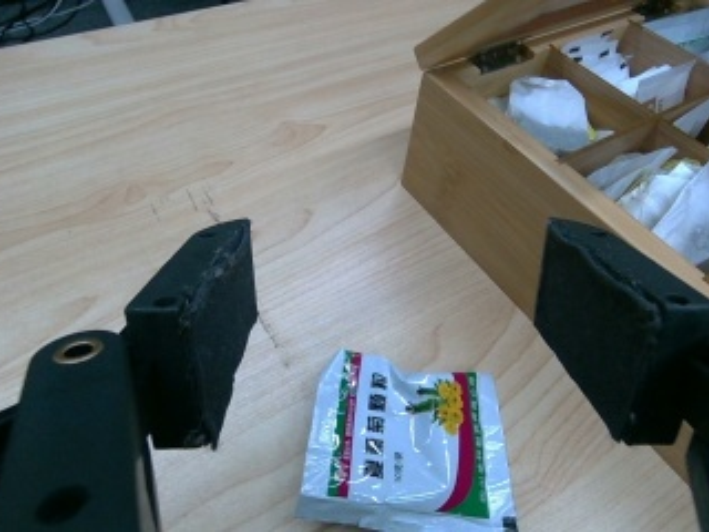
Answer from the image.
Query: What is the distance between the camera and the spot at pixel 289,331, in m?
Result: 0.224 meters
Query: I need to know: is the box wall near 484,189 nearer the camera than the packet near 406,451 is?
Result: no
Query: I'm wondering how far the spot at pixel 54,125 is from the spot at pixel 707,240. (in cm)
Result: 35.7 centimeters
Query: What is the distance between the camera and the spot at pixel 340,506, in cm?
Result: 16.6 centimeters
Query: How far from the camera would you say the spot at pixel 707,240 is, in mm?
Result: 196 millimeters
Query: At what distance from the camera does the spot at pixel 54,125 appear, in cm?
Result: 29.9 centimeters
